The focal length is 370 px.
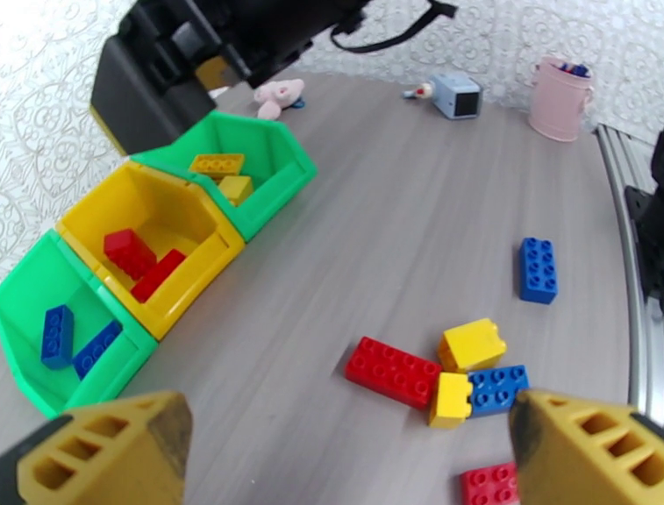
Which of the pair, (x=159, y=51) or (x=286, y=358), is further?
(x=286, y=358)

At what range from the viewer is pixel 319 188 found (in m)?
0.415

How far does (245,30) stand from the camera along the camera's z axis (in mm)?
134

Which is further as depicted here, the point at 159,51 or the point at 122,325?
the point at 122,325

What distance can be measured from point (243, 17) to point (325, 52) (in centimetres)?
66.2

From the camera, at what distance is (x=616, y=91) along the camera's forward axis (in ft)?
1.499

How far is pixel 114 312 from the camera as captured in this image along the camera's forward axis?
242mm

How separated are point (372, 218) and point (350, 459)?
0.782 ft

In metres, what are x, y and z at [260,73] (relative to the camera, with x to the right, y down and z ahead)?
(-0.034, -0.084, 0.156)

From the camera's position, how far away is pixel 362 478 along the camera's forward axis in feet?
0.698

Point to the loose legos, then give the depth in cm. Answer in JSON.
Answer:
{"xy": [392, 373], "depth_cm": 24.7}

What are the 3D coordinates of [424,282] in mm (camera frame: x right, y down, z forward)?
(82, 27, 319)

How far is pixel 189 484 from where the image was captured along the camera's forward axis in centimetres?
20.9

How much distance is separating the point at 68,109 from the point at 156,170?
0.250m

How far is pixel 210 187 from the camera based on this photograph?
310mm

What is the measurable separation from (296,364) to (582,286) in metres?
0.282

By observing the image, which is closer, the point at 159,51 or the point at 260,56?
the point at 159,51

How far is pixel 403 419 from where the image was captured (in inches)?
9.44
